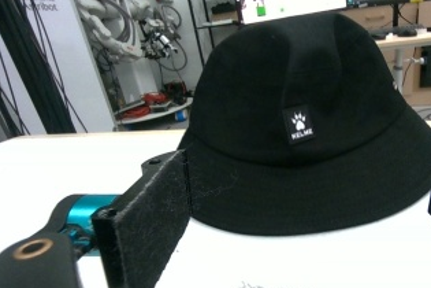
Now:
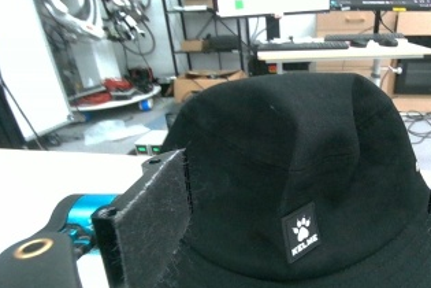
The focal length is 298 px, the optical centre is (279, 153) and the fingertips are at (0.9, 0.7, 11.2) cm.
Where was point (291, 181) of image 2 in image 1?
[287, 82]
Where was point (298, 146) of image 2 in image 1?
[292, 57]
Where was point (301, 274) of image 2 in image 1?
[302, 157]
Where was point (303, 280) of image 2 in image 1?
[304, 165]
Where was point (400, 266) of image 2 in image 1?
[381, 156]
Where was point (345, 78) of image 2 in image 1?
[328, 16]
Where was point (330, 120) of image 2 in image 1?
[315, 40]
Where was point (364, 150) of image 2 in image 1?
[347, 71]
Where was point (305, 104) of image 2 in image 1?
[297, 31]
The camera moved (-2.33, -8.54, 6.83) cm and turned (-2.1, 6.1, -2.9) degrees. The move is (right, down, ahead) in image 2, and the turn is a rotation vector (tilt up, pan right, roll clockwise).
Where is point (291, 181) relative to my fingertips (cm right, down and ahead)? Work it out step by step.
Match in image 1: (287, 82)
Lens distortion: small
With the camera's turn undone = (287, 82) rotated by (2.1, -6.1, 2.9) degrees = (259, 70)
Parallax in y = 70 - 181 = -111 px
Pixels from centre = 70 - 153 = -83 px
Depth = (focal length * move down - pixels from centre * move ahead) / parallax = (298 * (-8.54) - (-83) * 6.83) / (-111) = (-2544.92 - (-566.89)) / (-111) = -1978.03 / (-111) = 17.8 cm
Right of the camera = (x - centre x) * depth / focal length = (291 - 279) * 17.8 / 298 = 0.7 cm
Down from the camera = (y - centre y) * depth / focal length = (181 - 153) * 17.8 / 298 = 1.7 cm
From the fingertips = (right, down, depth) - fingertips = (0.7, 1.7, 17.8) - (0.9, 0.7, 11.2) = (-0.2, 1.0, 6.6) cm
Between the fingers? no
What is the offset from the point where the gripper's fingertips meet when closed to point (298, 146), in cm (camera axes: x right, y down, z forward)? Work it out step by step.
Match in image 1: (292, 57)
Lens distortion: small
With the camera's turn undone = (292, 57) rotated by (2.1, -6.1, 2.9) degrees = (265, 45)
Parallax in y = 45 - 146 = -101 px
Pixels from centre = 45 - 153 = -108 px
Depth = (focal length * move down - pixels from centre * move ahead) / parallax = (298 * (-8.54) - (-108) * 6.83) / (-101) = (-2544.92 - (-737.64)) / (-101) = -1807.28 / (-101) = 17.9 cm
Right of the camera = (x - centre x) * depth / focal length = (298 - 279) * 17.9 / 298 = 1.1 cm
Down from the camera = (y - centre y) * depth / focal length = (146 - 153) * 17.9 / 298 = -0.4 cm
From the fingertips = (right, down, depth) - fingertips = (1.1, -0.4, 17.9) - (0.9, 0.7, 11.2) = (0.2, -1.1, 6.7) cm
Between the fingers? no
